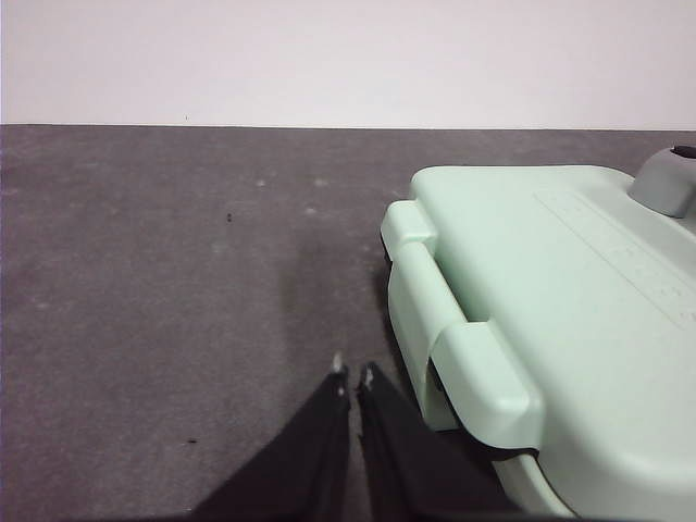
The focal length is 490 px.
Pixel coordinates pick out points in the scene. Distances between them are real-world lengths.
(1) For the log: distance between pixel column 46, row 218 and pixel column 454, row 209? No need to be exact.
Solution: 35 cm.
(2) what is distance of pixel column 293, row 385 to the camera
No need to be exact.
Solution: 28 cm.
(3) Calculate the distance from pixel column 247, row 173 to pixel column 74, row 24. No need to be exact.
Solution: 28 cm.
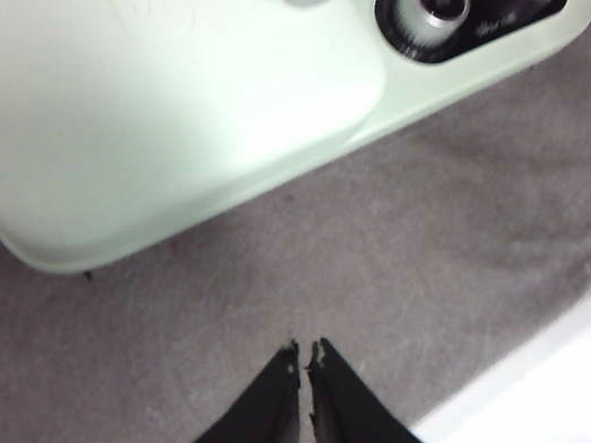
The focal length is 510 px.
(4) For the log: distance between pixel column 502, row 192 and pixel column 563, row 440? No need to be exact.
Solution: 15 cm.
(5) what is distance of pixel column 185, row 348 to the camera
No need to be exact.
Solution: 26 cm.
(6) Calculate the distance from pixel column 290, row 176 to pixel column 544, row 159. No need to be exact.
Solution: 20 cm.
